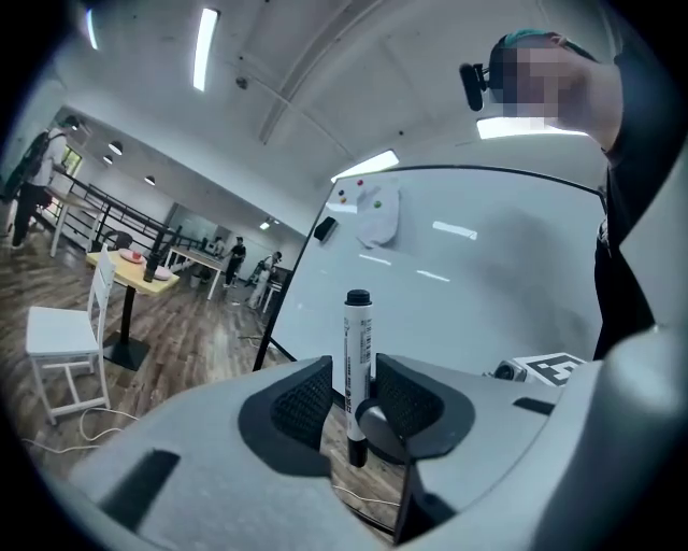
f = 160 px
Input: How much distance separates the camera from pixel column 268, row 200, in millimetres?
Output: 2936 mm.
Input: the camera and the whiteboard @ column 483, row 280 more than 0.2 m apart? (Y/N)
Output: Y.
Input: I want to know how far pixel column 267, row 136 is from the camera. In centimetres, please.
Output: 231.2 cm.
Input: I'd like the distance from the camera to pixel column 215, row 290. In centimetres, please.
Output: 349.7 cm.
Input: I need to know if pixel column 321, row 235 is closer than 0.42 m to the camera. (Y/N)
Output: N.
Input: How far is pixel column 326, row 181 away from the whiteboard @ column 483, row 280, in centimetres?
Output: 360.8 cm.
